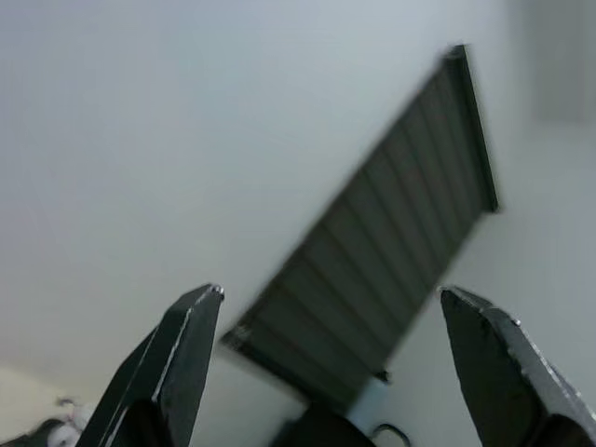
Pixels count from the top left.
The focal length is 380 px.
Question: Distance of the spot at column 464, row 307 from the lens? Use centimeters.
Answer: I'd say 9.8cm.

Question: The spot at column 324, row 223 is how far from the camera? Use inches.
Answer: I'd estimate 44.7in.

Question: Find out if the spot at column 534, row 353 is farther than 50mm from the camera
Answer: yes

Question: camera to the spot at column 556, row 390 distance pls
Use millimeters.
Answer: I'd estimate 68mm.

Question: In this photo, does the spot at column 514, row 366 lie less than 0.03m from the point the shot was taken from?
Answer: no

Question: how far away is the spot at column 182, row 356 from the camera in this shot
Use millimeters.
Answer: Depth: 82mm.

